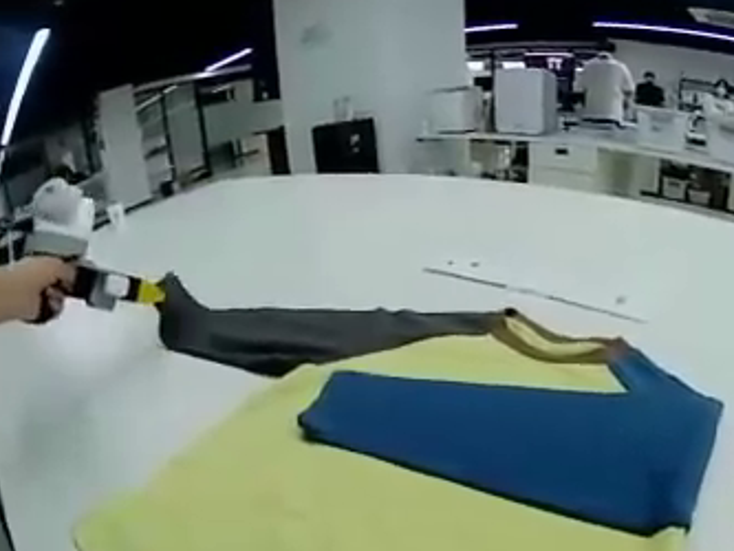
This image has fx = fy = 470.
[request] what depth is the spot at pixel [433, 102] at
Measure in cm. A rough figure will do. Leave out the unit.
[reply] 269
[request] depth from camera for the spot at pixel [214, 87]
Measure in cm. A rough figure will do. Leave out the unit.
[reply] 583
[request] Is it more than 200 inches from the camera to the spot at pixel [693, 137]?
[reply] no
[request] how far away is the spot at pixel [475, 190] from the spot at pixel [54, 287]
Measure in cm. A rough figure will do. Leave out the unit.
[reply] 91
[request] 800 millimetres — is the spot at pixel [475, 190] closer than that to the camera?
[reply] no
